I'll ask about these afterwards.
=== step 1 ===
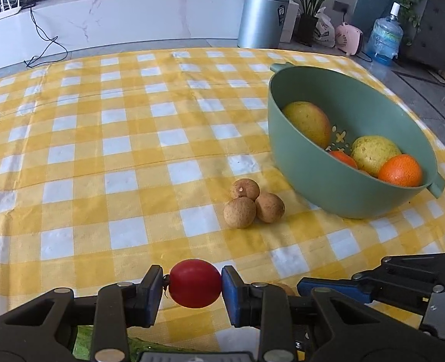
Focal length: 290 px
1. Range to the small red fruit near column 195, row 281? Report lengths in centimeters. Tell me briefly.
13.5 cm or so.
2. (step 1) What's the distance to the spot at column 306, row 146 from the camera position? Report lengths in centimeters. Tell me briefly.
Close to 22.0 cm.
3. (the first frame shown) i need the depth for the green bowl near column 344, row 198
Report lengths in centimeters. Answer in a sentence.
It's roughly 23.1 cm from the lens.
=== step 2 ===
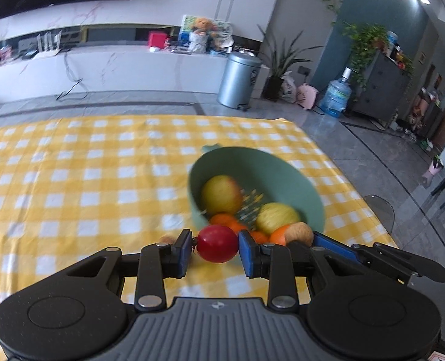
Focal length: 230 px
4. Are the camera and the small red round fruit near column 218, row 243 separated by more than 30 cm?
no
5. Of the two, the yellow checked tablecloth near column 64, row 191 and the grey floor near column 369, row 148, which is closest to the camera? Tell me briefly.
The yellow checked tablecloth, I think.
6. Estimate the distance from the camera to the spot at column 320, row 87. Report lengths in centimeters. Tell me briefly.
About 235.4 cm.
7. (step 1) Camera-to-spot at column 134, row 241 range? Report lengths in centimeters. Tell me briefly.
Around 22.3 cm.
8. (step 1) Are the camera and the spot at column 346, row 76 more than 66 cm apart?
no
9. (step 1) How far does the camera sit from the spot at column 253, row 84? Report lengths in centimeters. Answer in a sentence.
It's 42.9 cm away.
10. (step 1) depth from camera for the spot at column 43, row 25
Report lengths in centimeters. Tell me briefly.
About 117.5 cm.
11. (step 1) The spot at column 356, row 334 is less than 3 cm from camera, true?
no
